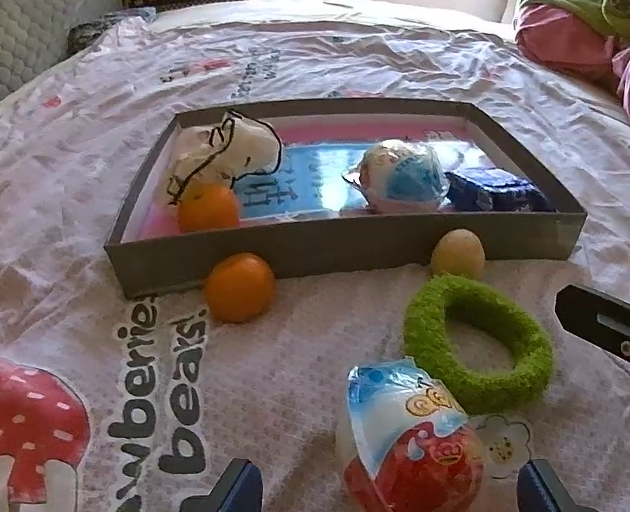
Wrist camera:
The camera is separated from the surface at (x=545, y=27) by 0.82 m.
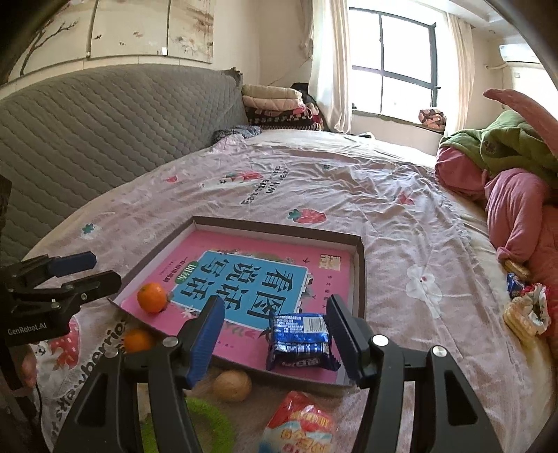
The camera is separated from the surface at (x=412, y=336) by 0.19 m.
